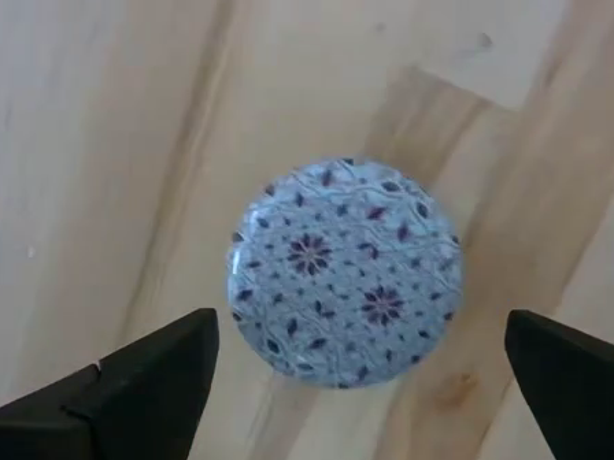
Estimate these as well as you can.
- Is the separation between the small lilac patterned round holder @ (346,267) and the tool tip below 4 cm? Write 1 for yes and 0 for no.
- 1
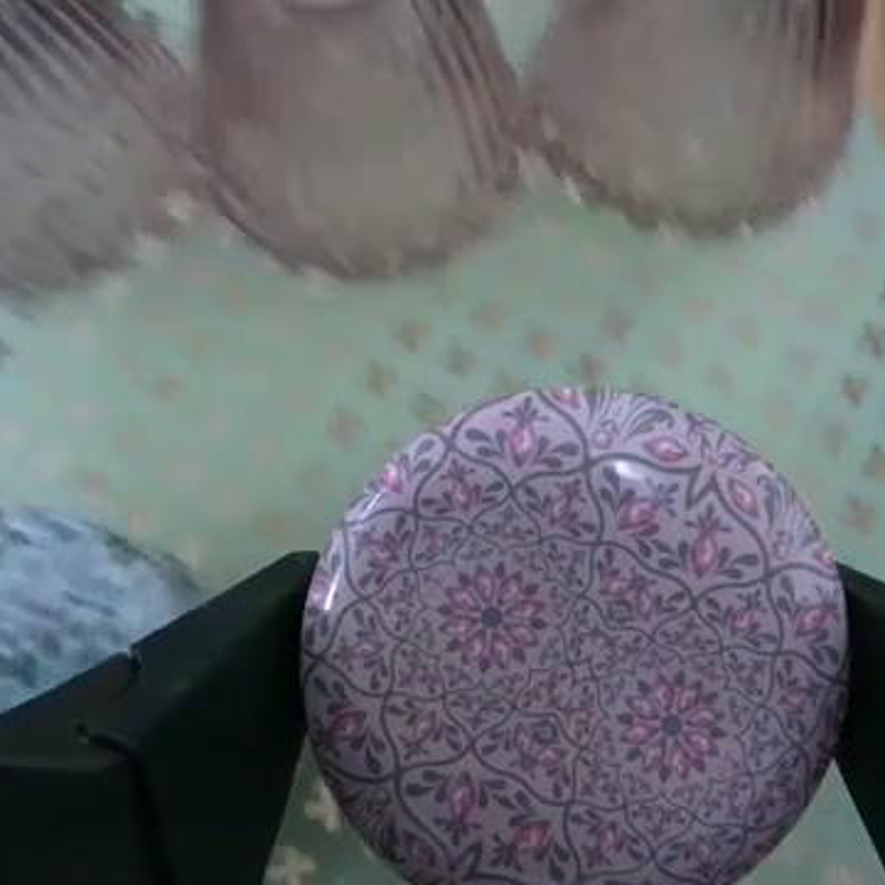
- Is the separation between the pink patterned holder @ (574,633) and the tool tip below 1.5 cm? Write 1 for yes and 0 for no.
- 0
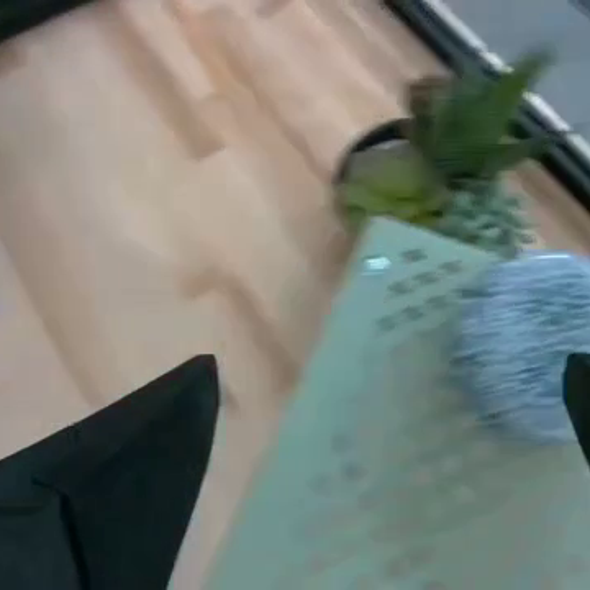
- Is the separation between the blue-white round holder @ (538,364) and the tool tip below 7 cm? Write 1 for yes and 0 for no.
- 0
